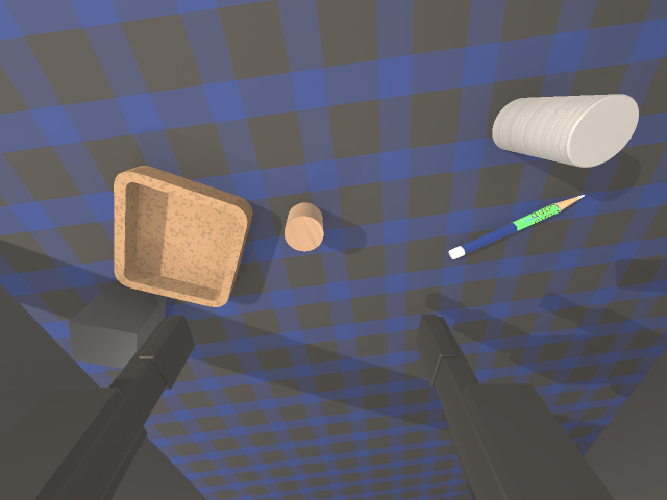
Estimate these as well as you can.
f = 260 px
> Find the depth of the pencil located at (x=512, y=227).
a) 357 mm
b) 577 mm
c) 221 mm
c
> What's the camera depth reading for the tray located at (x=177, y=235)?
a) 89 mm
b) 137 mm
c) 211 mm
c
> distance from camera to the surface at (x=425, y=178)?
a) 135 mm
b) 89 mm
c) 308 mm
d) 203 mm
d
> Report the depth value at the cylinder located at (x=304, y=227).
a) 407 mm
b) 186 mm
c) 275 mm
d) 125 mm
b
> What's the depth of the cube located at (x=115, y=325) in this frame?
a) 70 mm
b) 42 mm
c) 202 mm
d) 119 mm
c
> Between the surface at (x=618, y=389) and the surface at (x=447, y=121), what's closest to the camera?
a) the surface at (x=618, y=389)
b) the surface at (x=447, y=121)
b
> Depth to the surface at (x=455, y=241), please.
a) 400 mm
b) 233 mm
b
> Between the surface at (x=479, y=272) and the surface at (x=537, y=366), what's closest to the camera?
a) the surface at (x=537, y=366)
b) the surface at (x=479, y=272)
b
